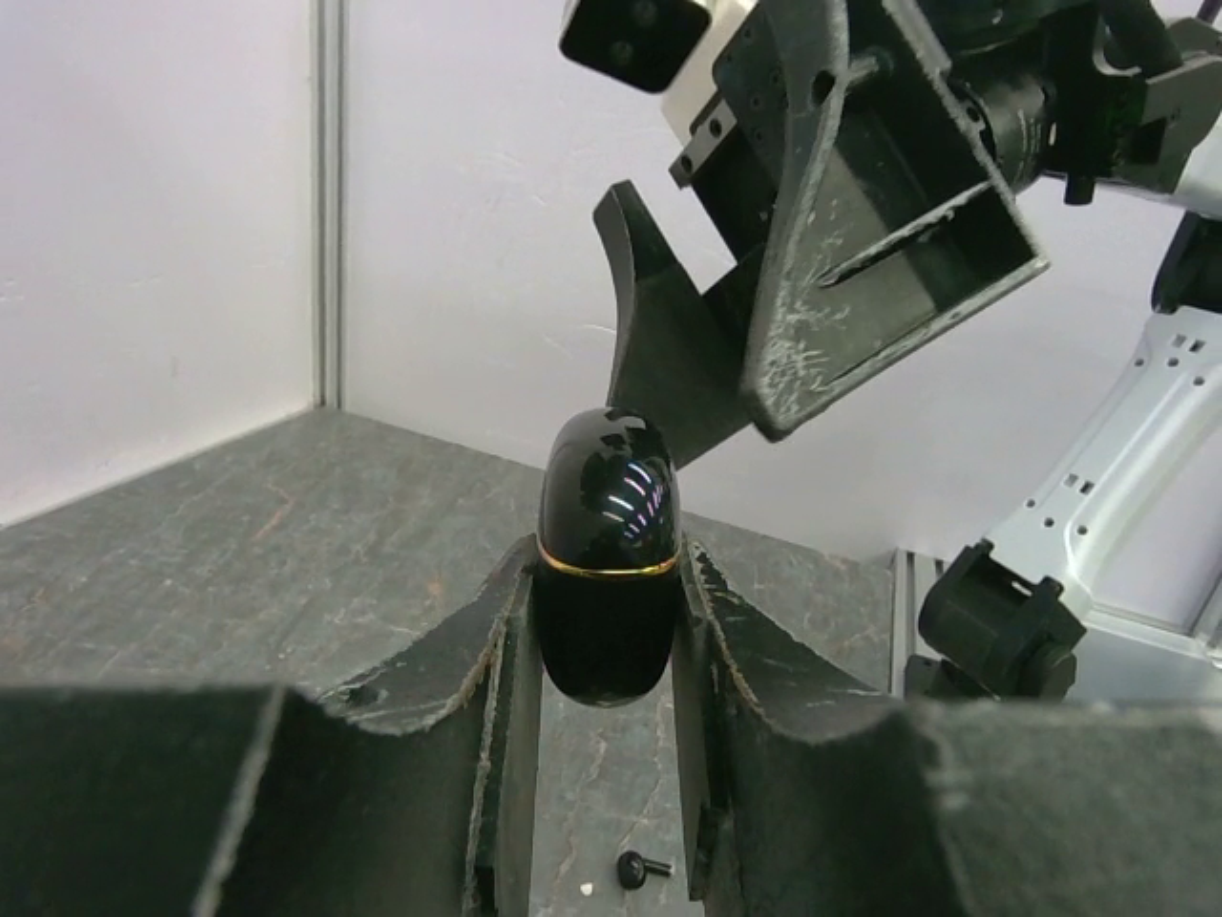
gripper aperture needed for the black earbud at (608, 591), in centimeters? Approximately 2.1 cm
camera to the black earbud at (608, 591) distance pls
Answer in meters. Approximately 0.110 m
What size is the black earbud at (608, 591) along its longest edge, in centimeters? Approximately 4.7 cm
